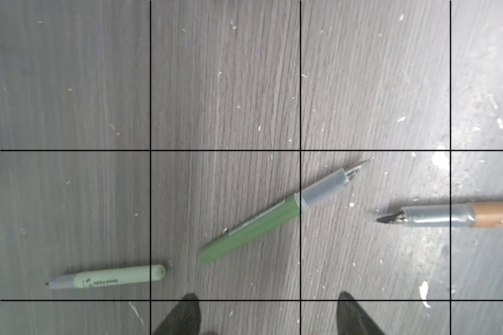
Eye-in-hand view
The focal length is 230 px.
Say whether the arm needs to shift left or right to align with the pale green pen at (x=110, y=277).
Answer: left
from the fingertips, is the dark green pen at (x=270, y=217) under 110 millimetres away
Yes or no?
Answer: yes
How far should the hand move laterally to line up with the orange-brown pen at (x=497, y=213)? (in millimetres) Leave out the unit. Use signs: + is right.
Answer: +112
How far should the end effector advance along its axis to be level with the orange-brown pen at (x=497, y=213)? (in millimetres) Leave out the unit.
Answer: 28
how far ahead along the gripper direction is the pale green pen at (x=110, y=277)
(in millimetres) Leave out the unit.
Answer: 65
